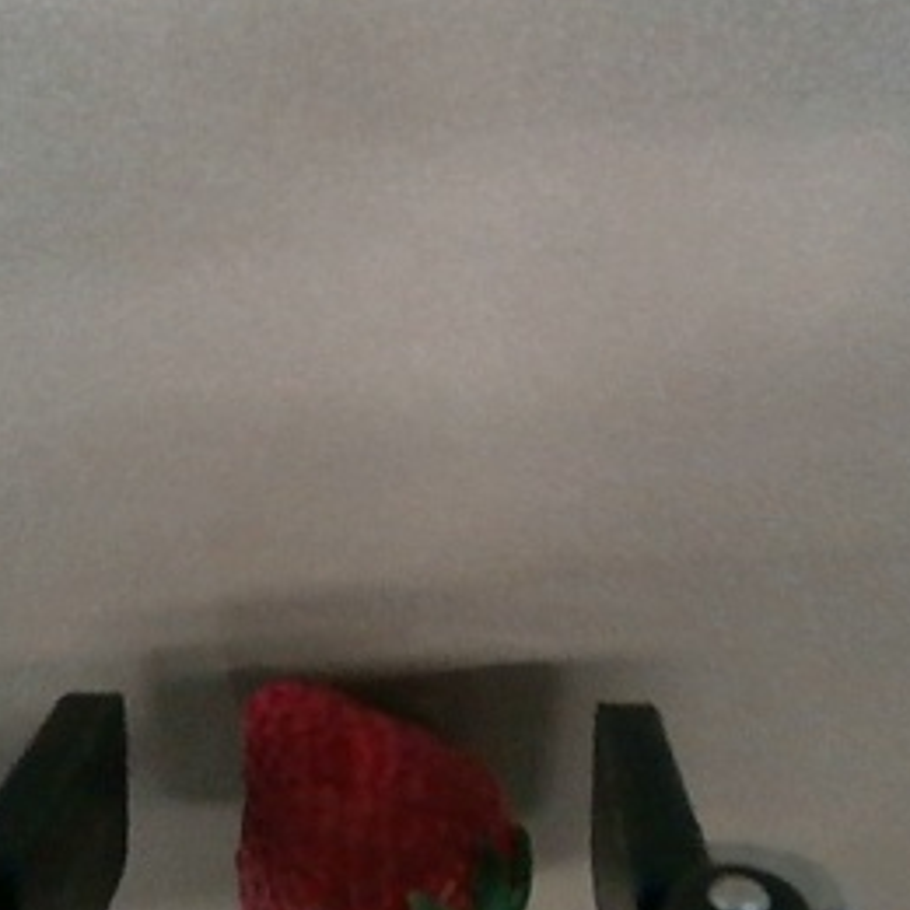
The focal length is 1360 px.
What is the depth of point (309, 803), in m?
0.142
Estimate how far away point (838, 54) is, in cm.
14.1
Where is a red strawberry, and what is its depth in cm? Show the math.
Location: (379, 859)
Opposite edges: (239, 849), (529, 864)
Apparent size = √((529 - 239)² + (864 - 849)²) = 290 px
Real size ≈ 3.1 cm
Depth = focal length · real size / apparent size = 1360 · 3.1 / 290 = 14.5 cm
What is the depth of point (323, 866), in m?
0.138
